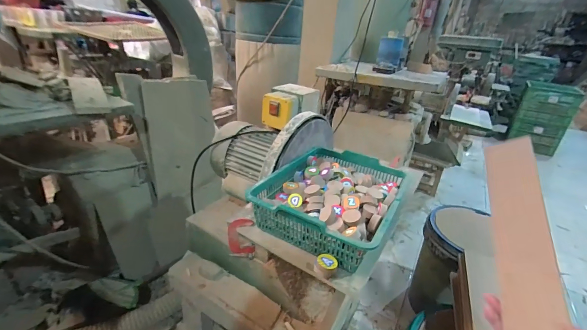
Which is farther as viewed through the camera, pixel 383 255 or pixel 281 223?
pixel 383 255

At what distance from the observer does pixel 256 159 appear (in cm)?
72.3

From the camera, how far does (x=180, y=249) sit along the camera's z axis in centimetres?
118.2

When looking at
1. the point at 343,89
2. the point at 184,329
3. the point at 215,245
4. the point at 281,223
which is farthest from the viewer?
the point at 343,89

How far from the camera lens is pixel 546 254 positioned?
0.369 meters

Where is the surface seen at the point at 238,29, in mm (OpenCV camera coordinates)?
(-393, -967, 2008)

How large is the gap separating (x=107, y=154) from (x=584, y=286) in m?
2.067

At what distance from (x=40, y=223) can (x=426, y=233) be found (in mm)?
1331

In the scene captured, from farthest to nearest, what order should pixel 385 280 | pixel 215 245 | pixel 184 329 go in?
pixel 385 280, pixel 184 329, pixel 215 245

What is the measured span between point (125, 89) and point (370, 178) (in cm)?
94.4

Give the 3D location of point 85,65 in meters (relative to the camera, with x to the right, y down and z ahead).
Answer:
(-1.040, -0.498, 1.412)

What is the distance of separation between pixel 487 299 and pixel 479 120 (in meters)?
1.671

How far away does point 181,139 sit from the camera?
1205 mm

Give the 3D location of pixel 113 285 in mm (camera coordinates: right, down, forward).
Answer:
(-602, 404, 942)

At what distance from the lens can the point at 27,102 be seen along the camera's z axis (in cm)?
79.9

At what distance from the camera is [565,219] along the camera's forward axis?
5.635 feet

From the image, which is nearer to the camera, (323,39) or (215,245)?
(215,245)

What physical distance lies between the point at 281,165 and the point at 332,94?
3.126ft

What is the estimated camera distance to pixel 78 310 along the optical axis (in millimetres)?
922

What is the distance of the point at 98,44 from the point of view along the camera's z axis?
1453 millimetres

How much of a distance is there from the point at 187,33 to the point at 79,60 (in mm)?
637

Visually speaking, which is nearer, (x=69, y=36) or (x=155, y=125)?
(x=155, y=125)

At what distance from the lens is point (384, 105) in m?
1.358
